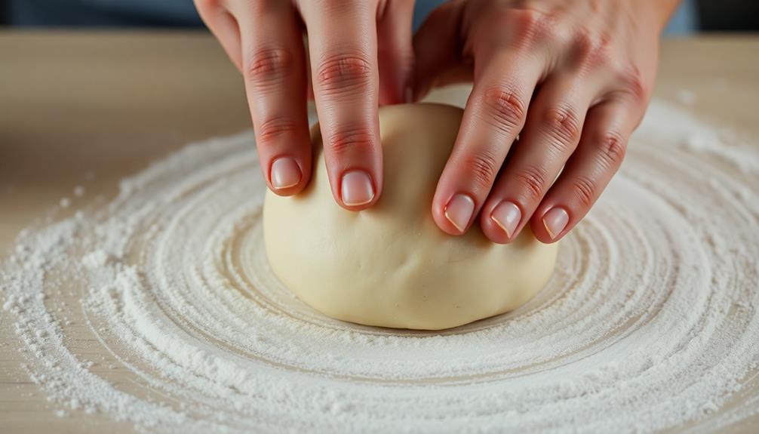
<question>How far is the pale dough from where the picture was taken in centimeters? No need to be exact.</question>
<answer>44 cm</answer>
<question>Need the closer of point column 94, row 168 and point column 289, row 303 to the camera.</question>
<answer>point column 289, row 303</answer>
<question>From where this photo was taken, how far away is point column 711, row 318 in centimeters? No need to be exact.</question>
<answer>46 cm</answer>
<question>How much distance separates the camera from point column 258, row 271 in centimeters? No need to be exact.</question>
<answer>49 cm</answer>
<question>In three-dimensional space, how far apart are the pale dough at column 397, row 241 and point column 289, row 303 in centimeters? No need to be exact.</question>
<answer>6 cm</answer>
